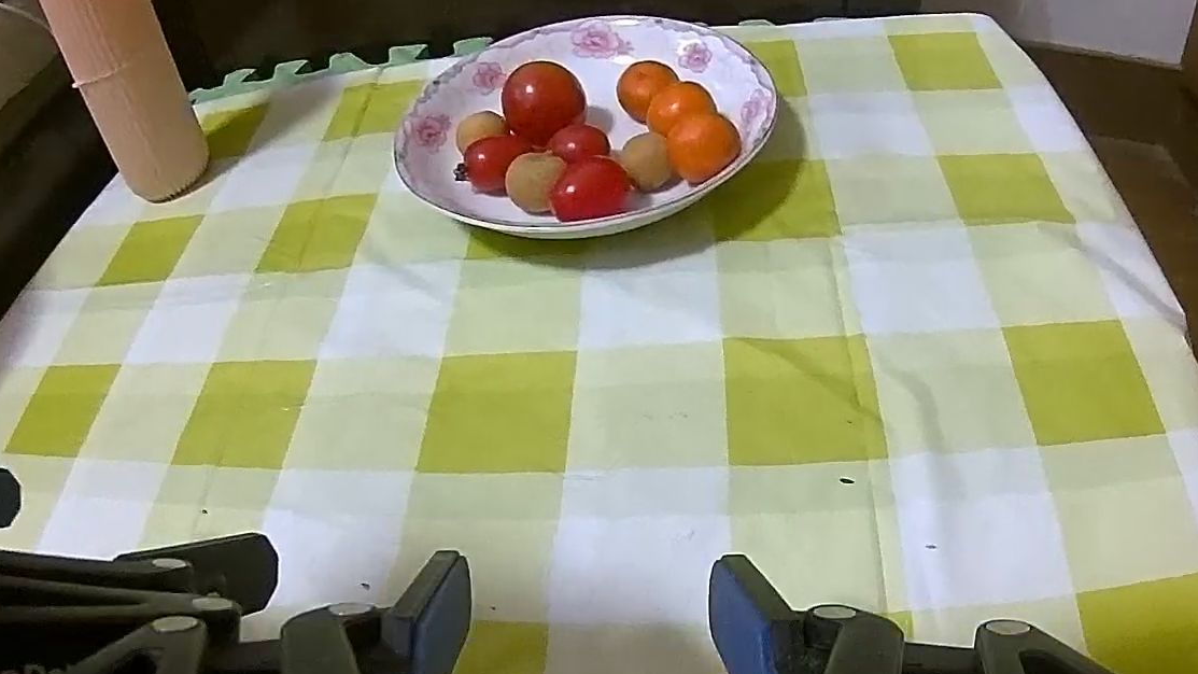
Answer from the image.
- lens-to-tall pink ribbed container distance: 35.2 cm
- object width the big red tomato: 4.1 cm
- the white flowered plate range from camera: 37.7 cm
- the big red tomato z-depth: 36.7 cm
